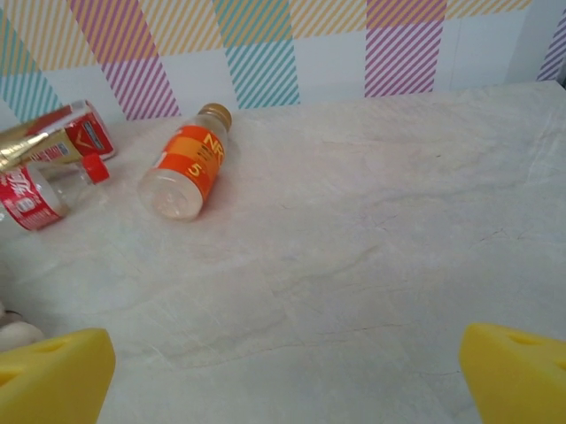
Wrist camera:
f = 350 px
Find out if the brown-and-red bottle near <53, 136> is farther than 7 inches from the camera
Answer yes or no. yes
From where this photo was taken, how far away is point <397, 139>? Tell me briefly. I'd estimate 15.1 inches.
How far from the camera would you say point <147, 42> is? Tell me briefly. Looks like 17.2 inches.
Between point <500, 319> and point <496, 349>, what's closest to the camera? Tell me briefly. Point <496, 349>.
Taking depth into account, what's the distance between point <397, 139> and point <524, 159>? Tell me briefly. Around 4.8 inches.
Report the depth value at point <516, 379>. Tell me briefly. The camera is 2.8 inches from point <516, 379>.
What distance separates point <39, 151> from the camera? Tell me briefly. 15.1 inches or so.
Point <524, 159> is less than 6 inches from camera, true? Answer yes or no. no
